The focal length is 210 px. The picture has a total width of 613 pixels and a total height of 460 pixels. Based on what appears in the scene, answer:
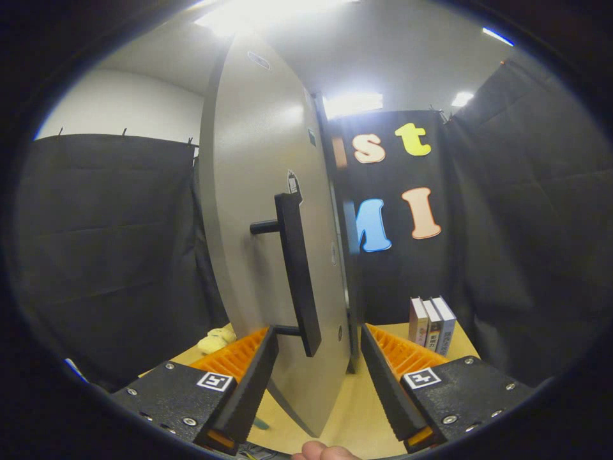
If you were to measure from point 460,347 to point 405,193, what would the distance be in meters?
0.88

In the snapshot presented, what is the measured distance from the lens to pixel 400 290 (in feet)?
3.26

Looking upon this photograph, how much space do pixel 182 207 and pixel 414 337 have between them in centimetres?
146.8

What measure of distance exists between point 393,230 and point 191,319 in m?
1.36

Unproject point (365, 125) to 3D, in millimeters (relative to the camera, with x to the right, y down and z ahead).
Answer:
(349, -744, 1107)

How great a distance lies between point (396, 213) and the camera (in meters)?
1.02

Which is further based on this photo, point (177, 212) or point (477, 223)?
point (177, 212)

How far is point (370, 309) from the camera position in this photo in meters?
1.05

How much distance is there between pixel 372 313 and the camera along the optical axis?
1040 millimetres

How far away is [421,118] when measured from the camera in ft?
3.26

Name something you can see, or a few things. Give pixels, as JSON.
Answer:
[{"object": "door", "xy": [265, 211]}]

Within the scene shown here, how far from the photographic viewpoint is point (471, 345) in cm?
42.0

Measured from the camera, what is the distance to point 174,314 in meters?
0.99

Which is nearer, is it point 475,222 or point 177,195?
point 475,222

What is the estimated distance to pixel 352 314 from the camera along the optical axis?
456 millimetres

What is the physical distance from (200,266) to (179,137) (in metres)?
1.26

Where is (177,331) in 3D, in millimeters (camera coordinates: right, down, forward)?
(-809, 693, 963)
